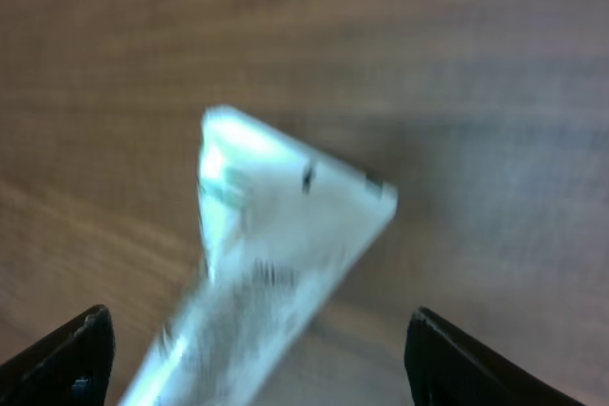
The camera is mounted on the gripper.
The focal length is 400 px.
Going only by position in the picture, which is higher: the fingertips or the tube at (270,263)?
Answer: The tube at (270,263).
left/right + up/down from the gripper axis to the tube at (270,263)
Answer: Right 0.5 centimeters, down 2.3 centimeters.
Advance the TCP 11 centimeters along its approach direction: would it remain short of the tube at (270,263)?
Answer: No.
